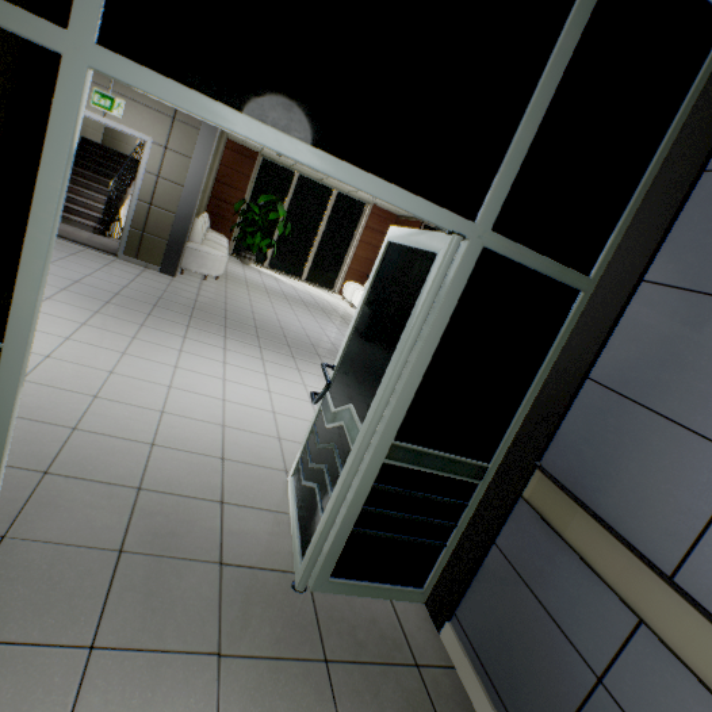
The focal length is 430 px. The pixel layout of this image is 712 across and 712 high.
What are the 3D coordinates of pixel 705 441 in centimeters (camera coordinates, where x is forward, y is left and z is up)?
(160, -123, -30)

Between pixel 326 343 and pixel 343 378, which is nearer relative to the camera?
pixel 343 378

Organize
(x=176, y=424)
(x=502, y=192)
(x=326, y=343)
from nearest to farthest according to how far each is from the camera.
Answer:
(x=502, y=192), (x=176, y=424), (x=326, y=343)

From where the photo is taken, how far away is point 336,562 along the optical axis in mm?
2378

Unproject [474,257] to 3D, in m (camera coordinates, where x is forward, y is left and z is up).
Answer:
(1.95, -0.52, 0.44)

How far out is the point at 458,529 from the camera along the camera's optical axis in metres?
2.50

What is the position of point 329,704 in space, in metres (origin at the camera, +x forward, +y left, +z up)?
(1.84, 0.12, -1.47)

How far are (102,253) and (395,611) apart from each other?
7.69 metres

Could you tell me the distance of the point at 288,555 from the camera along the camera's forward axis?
2.54 meters

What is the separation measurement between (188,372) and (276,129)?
3252mm

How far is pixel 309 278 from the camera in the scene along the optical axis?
1517 cm

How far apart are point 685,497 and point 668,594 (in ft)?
1.10

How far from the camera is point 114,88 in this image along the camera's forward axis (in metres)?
6.80

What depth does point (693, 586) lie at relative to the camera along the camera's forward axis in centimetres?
151

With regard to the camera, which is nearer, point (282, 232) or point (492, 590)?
point (492, 590)

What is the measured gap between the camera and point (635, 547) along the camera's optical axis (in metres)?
1.70

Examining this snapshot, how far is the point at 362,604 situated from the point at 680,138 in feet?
9.10

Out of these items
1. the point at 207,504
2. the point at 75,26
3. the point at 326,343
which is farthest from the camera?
the point at 326,343

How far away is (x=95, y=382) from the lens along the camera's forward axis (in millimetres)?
3446

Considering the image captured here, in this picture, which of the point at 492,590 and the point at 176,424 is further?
the point at 176,424

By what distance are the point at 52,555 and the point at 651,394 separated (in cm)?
269

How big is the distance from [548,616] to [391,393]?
3.85 ft

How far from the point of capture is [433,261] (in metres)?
2.02
